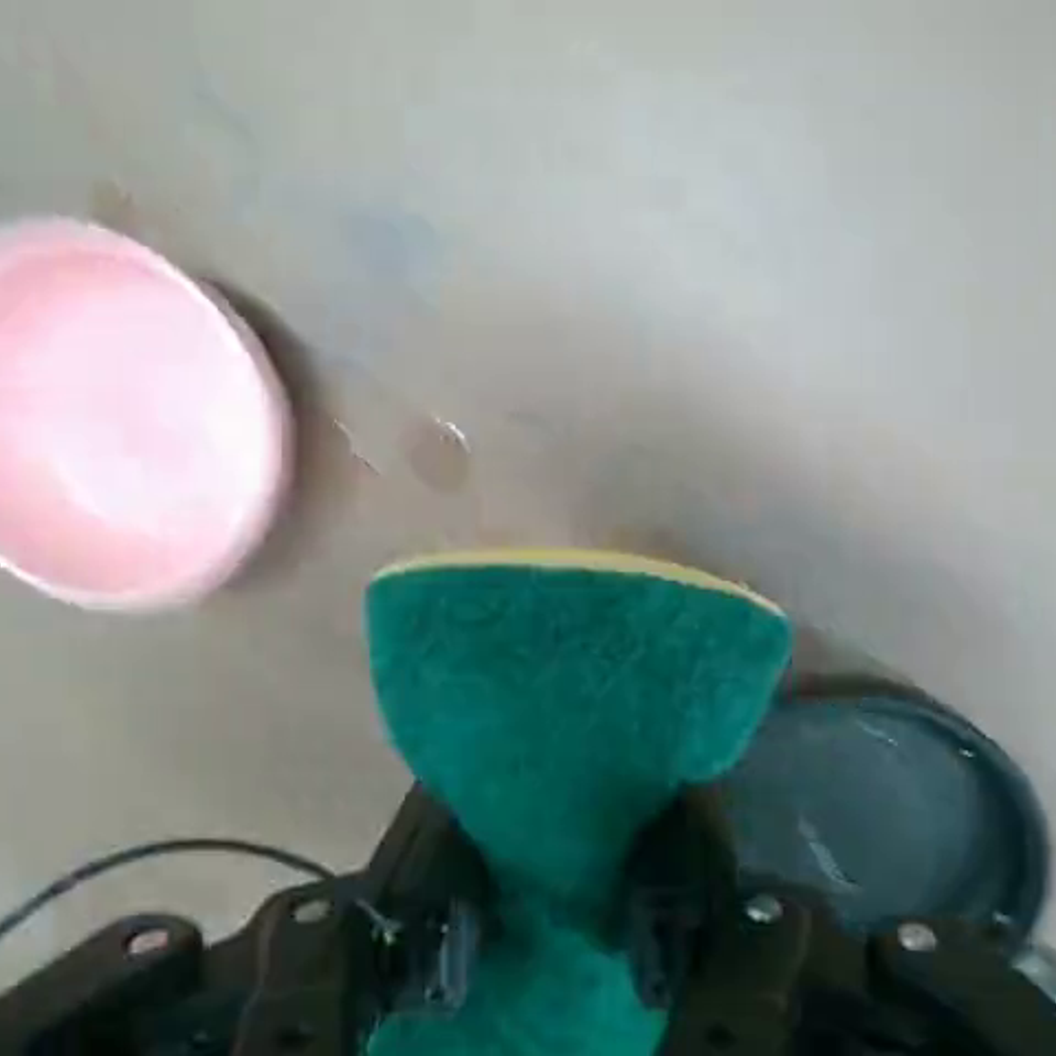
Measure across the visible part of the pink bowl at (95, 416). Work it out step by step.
Physical size ≈ 13.7 cm
Edge pixels: (103, 227), (103, 608)
Apparent size = 608 − 227 = 381 px
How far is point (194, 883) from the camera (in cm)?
41.0
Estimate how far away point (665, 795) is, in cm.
12.4
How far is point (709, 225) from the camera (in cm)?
31.8
